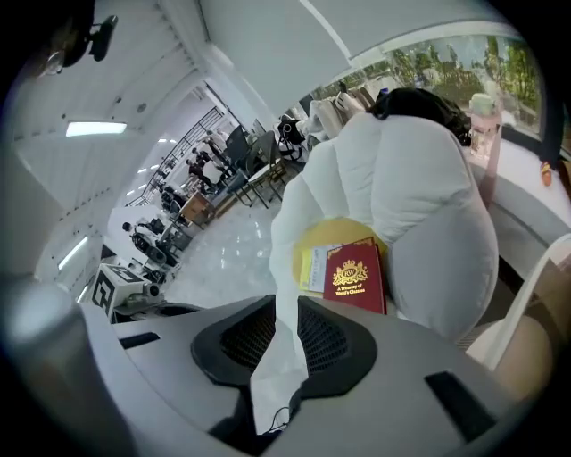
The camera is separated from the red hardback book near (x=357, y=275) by 33 centimeters.
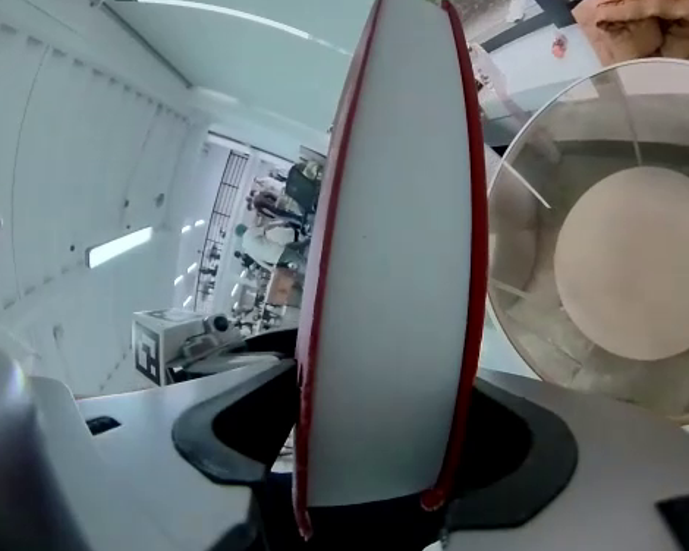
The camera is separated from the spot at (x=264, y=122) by 231 centimeters.
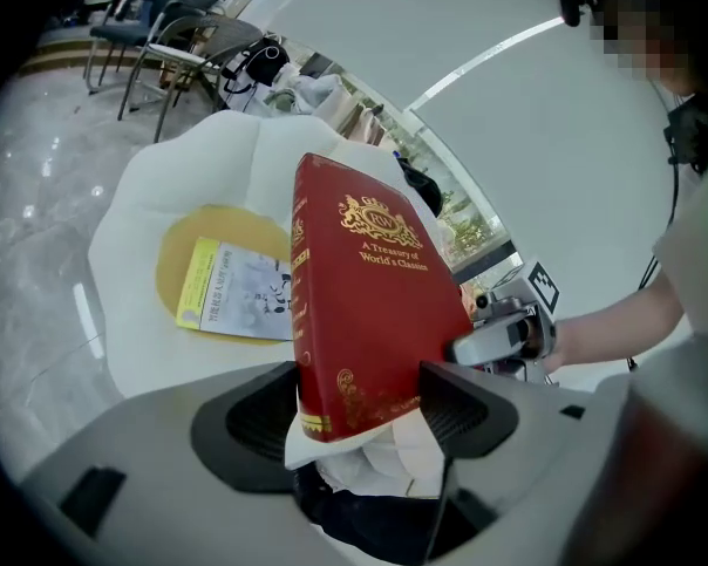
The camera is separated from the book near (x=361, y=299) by 10 centimeters.
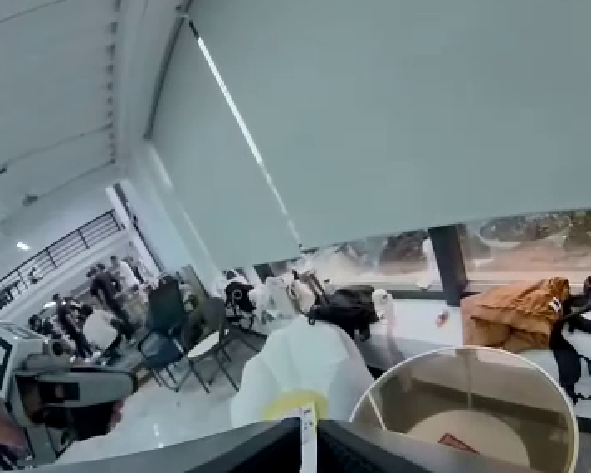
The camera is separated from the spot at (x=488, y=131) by 63 centimeters.
